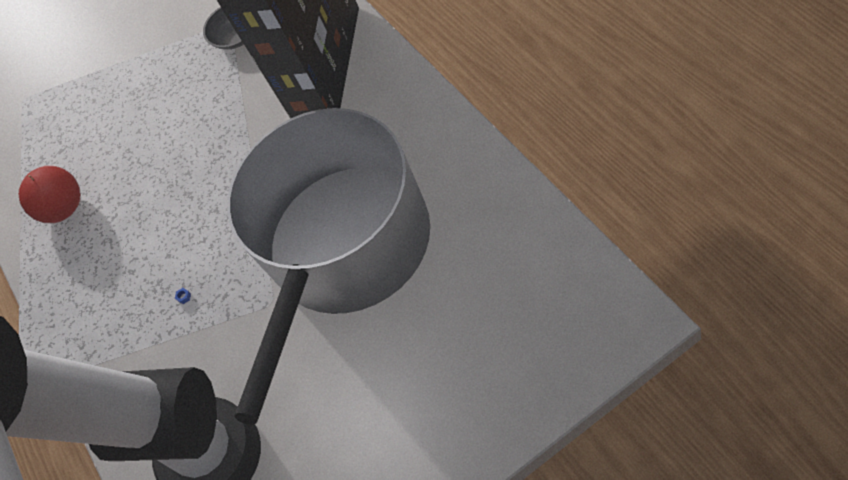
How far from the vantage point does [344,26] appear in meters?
1.230

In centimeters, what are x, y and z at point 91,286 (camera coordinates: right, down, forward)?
(-40.7, 5.7, 117.0)

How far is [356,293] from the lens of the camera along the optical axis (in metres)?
1.023

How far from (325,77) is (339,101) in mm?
51

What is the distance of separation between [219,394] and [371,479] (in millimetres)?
207

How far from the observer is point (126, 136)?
1.281 m

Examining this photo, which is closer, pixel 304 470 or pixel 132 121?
pixel 304 470

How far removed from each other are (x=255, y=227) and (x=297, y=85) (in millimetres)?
178

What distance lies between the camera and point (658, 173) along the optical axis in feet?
6.006

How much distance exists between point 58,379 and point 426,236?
45.8cm

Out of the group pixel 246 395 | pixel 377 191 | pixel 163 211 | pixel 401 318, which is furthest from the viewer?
pixel 163 211

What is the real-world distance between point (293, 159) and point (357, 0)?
0.994 feet

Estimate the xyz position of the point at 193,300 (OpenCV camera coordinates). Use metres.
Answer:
(-0.270, 0.071, 1.121)

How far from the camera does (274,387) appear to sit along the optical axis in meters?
1.037

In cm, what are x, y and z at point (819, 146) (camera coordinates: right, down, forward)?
(73.2, -17.3, 177.2)

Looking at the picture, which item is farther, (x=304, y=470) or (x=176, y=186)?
(x=176, y=186)

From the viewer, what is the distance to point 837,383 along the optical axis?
1.554 meters

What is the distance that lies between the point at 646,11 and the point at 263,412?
137.0 cm

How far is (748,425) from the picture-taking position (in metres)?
1.557

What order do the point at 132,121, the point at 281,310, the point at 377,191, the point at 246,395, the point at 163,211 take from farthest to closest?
1. the point at 132,121
2. the point at 163,211
3. the point at 377,191
4. the point at 281,310
5. the point at 246,395

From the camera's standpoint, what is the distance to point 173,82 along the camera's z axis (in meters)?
1.309

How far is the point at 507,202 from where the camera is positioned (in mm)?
1077

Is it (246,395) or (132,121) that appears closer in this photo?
(246,395)
